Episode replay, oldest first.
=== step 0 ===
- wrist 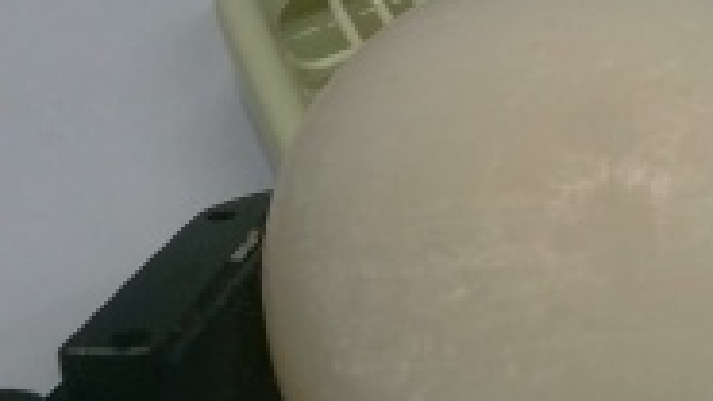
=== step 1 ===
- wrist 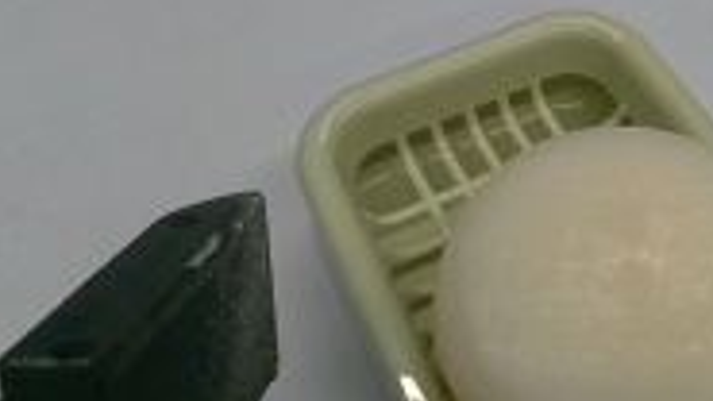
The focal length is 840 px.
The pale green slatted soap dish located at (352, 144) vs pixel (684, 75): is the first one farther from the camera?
no
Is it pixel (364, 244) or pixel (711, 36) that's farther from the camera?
pixel (711, 36)
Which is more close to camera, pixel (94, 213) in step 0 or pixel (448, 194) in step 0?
pixel (448, 194) in step 0
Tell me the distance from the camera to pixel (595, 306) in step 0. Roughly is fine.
~65 mm
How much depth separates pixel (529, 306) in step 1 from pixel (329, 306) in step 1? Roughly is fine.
~63 mm
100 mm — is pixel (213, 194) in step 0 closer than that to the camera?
no
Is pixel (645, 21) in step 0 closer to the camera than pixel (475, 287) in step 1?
yes
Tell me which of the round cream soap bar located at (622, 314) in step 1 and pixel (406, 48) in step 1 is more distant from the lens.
pixel (406, 48) in step 1
